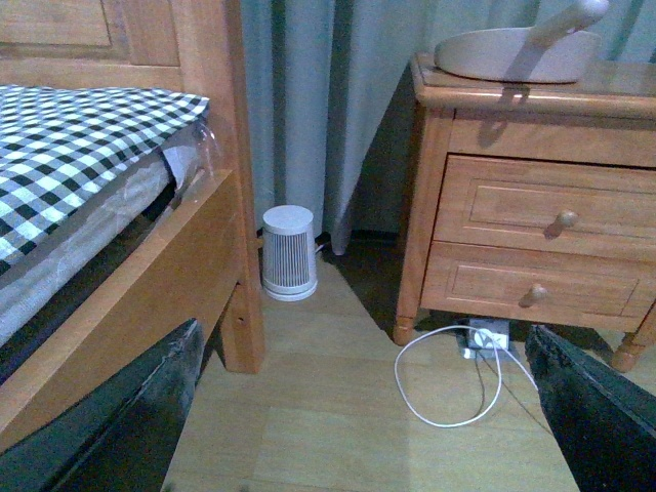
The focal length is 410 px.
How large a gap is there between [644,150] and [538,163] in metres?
0.135

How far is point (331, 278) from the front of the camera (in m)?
1.036

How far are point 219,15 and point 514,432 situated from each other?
0.743 metres

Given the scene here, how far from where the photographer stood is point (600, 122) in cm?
55.0

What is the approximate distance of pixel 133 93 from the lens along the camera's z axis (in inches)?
16.56

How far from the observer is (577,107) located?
1.739 feet

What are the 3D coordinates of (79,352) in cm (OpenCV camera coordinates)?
(-15.8, 6.4, 25.8)

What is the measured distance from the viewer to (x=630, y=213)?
23.78 inches

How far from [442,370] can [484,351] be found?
0.111 m

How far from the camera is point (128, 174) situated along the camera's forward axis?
1.149 feet

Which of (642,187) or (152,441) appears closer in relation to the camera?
(152,441)

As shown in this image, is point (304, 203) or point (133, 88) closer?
point (133, 88)

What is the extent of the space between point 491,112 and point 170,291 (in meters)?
0.476

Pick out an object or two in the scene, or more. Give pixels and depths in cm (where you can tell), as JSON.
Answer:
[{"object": "power strip", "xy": [488, 332], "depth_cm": 85.8}, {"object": "white cable", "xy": [451, 373]}, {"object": "bed", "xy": [91, 133], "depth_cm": 31.9}, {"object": "small white ribbed appliance", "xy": [288, 252], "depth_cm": 87.8}, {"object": "dustpan", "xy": [518, 50], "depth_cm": 55.3}]

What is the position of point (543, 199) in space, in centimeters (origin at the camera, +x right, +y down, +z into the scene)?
(32.8, -7.9, 61.5)

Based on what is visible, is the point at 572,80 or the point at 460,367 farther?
the point at 460,367

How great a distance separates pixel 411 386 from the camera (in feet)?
2.500

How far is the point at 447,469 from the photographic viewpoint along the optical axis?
63.2cm
